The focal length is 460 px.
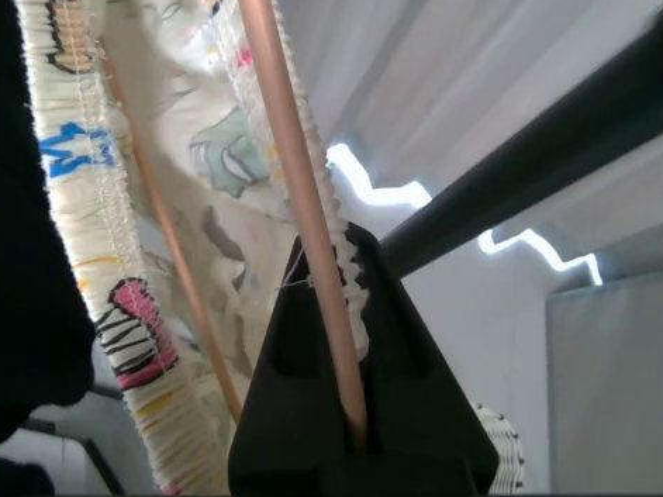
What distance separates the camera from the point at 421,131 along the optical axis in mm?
1097

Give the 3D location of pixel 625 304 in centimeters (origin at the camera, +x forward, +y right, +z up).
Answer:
(120.2, 74.1, -14.3)

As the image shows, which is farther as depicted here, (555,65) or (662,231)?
(662,231)

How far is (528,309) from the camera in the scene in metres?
1.357

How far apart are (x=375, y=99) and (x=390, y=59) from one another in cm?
12.4

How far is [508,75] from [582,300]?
0.727 m

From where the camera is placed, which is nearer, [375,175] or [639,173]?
[639,173]

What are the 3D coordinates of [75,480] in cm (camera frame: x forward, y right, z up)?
(66.0, -39.3, -35.7)

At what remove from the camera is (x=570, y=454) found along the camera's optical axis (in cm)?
119.7

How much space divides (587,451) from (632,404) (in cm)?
16.2

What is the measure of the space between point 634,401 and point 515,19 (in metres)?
0.902

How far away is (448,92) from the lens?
38.23 inches

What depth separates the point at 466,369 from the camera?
4.094 ft

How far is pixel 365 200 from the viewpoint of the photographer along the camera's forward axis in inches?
51.21

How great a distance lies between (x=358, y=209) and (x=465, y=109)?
0.428m

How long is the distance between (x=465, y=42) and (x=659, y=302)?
2.559ft

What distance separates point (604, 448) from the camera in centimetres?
112.9

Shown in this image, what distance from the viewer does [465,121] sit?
1.031 metres

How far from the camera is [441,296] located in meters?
1.282

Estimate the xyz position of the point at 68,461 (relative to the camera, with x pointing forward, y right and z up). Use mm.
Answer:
(664, -406, -329)

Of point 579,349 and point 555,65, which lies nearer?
point 555,65
